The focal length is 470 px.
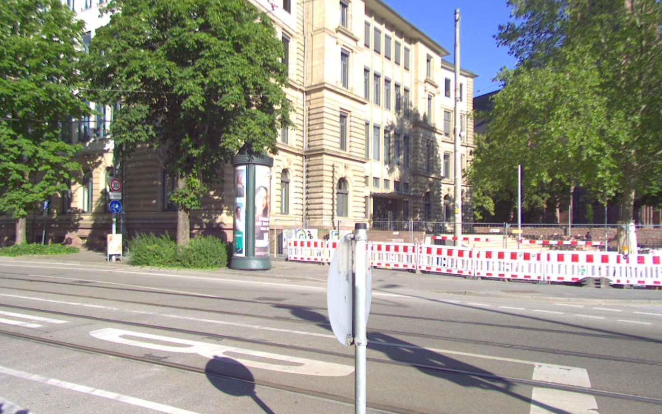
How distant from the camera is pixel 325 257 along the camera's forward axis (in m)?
25.4

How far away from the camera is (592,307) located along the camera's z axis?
11120 millimetres

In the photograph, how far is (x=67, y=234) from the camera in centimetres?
3052

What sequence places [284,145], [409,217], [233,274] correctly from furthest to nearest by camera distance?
[409,217], [284,145], [233,274]

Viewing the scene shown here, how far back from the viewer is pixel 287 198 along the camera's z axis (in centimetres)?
3249

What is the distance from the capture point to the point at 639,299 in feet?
38.9

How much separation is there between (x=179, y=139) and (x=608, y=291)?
50.6 feet

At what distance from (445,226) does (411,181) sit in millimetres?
10392

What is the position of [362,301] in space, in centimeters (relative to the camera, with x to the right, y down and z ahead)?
(67, 203, 1050)

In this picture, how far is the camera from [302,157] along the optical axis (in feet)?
110

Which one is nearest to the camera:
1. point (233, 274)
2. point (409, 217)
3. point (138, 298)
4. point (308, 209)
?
point (138, 298)

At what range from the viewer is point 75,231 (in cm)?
3022

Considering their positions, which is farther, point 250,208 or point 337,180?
point 337,180

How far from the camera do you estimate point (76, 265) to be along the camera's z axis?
803 inches

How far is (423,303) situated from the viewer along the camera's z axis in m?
10.6

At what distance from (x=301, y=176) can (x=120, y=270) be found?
1686 centimetres

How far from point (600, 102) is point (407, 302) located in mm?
20915

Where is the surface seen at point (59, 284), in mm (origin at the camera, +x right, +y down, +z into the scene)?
(-7575, 2097, 12396)

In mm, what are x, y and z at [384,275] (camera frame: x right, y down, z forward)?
(1949, 2478, 17800)

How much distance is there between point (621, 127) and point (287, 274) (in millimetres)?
19511

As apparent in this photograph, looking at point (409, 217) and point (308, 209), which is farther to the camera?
point (409, 217)

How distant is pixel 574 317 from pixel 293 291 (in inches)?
244

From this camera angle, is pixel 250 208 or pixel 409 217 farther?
pixel 409 217
